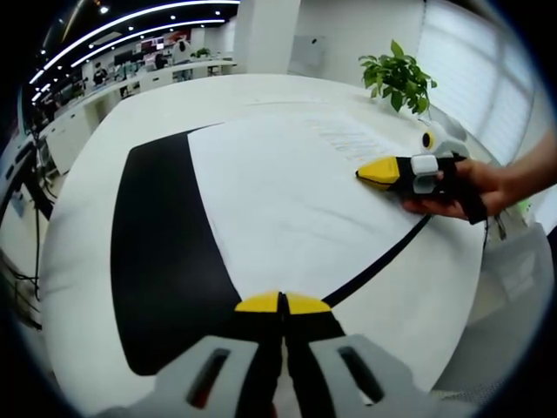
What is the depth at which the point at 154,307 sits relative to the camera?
0.322 feet

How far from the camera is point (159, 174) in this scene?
7.55 inches

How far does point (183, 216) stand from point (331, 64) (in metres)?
3.238

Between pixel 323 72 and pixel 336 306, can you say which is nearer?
pixel 336 306

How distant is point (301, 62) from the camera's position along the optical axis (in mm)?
2585

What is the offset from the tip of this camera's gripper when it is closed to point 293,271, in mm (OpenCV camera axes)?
(6, -12, 18)

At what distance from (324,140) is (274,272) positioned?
0.752 ft

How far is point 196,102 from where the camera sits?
390mm

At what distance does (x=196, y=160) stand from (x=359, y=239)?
0.690 feet

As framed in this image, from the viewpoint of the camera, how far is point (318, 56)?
2268 millimetres

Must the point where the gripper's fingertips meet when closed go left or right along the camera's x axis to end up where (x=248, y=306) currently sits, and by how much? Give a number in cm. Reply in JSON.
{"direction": "left", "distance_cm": 2.1}

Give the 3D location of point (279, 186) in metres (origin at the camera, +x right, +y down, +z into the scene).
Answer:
(-0.001, -0.024, 0.193)

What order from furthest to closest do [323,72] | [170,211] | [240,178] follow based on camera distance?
[323,72]
[240,178]
[170,211]

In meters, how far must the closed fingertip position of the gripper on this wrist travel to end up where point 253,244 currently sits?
0.050

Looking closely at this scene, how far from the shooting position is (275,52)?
2040mm

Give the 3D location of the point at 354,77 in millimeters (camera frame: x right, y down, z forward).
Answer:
(1096, -1954, 2032)

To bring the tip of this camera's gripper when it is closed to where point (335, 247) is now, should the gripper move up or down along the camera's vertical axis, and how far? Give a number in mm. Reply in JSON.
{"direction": "up", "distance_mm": 26}

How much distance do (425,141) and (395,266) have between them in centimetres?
19.0

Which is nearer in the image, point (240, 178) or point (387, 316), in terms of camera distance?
point (387, 316)

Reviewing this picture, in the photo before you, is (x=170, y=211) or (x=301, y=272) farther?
(x=170, y=211)

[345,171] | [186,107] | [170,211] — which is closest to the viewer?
[170,211]

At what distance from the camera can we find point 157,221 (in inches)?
5.85

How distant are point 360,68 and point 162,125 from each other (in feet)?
9.226

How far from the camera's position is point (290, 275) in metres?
0.131

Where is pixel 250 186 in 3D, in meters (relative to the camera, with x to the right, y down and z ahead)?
(-0.032, -0.024, 0.190)

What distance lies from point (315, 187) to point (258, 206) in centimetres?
6.8

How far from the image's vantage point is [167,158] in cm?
21.5
